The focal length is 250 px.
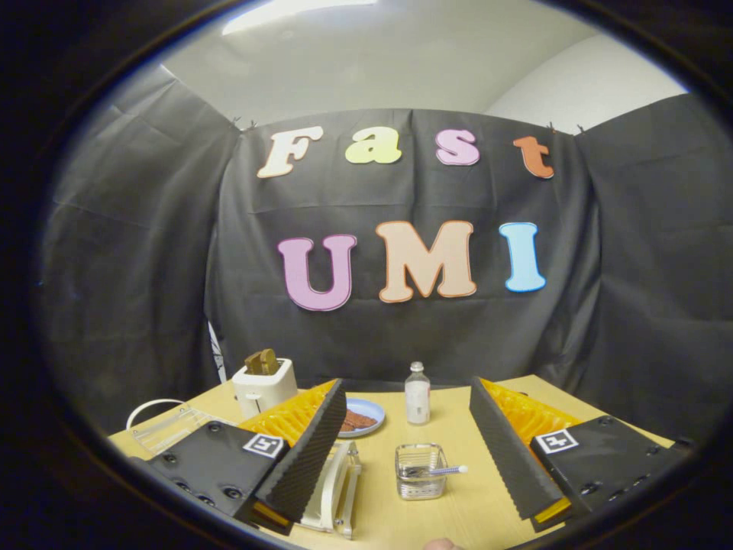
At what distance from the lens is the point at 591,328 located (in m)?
0.710

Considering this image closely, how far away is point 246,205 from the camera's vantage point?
955 millimetres

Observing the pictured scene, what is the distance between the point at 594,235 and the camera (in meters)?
0.735

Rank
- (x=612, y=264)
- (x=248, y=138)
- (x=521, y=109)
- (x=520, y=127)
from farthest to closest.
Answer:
(x=521, y=109)
(x=248, y=138)
(x=520, y=127)
(x=612, y=264)

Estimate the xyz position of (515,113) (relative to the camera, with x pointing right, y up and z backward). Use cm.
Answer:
(103.9, 145.9, -125.4)

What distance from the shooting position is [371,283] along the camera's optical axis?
2.852ft

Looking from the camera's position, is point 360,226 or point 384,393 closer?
point 384,393

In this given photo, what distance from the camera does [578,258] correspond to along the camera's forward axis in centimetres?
75.6

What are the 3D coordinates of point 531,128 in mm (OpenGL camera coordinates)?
(787, 891, -853)

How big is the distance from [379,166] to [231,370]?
45.90 inches

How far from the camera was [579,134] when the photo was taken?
734 mm

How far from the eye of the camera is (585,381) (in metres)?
0.676

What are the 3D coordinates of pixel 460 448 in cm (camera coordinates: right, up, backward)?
(17.4, -41.7, -37.1)

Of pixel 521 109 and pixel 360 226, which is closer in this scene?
pixel 360 226

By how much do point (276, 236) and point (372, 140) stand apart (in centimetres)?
60.7

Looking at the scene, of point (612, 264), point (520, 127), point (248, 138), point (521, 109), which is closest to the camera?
point (612, 264)

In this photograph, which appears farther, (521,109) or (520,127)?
(521,109)

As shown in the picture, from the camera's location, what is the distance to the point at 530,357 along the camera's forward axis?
73.3 cm

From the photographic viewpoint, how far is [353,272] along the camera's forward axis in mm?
882

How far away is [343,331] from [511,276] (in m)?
0.654

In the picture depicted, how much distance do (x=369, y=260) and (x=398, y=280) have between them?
127 millimetres

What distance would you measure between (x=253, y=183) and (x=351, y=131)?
501 mm

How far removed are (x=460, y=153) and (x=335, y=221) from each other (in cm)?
61.2
